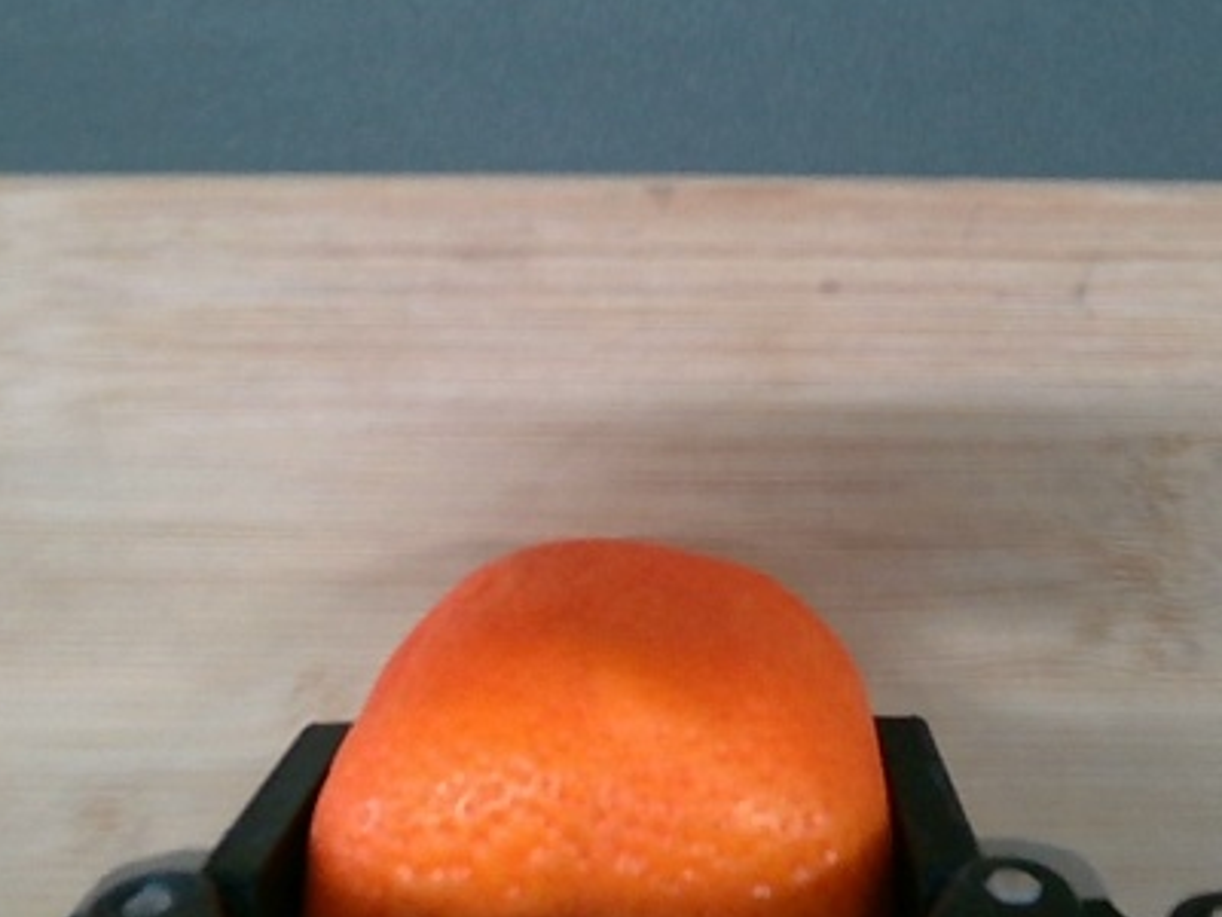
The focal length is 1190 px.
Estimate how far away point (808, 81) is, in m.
0.176
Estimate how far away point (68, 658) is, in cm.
17.9
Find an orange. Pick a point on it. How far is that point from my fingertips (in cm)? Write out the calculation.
Where the fingertips would meet: pixel (619, 821), depth ≈ 16.4 cm
Orange: pixel (600, 826), depth ≈ 11.4 cm
Ahead = object depth - fingertip depth = 11.4 - 16.4 = -5.0 cm
Right of the fingertips ≈ 0.1 cm
Down from the fingertips ≈ -1.8 cm
Straight-line distance = √(ahead² + right² + down²) = √((-5.0)² + 0.1² + (-1.8)²) = 5.3 cm
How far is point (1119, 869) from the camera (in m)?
0.184
